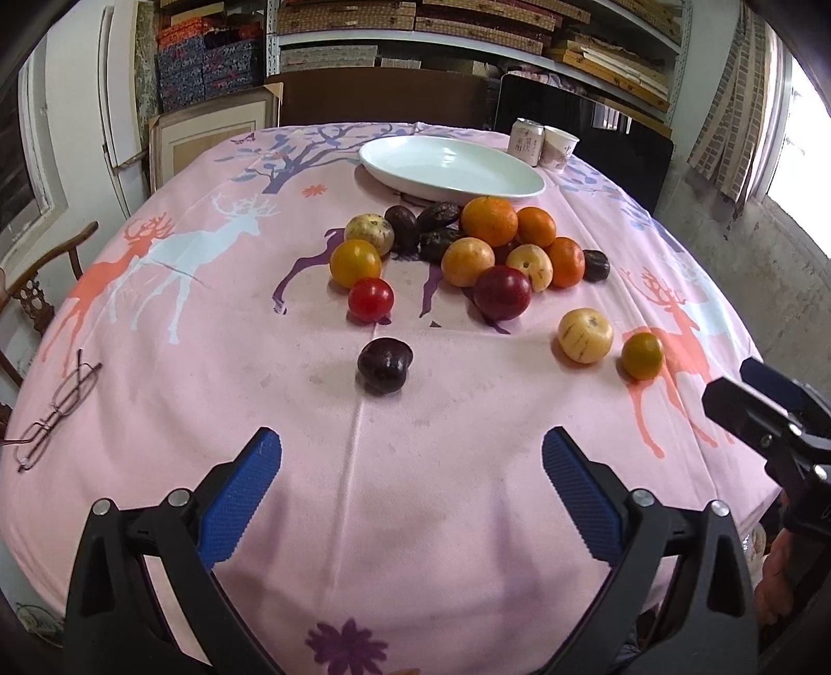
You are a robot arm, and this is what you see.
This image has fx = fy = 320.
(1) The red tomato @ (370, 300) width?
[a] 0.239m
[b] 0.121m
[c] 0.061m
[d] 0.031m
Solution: d
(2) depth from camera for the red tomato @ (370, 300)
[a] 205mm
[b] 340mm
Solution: a
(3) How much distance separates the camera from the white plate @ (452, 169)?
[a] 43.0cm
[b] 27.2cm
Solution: a
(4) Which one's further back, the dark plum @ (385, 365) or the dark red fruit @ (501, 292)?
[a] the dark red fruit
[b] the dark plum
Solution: a
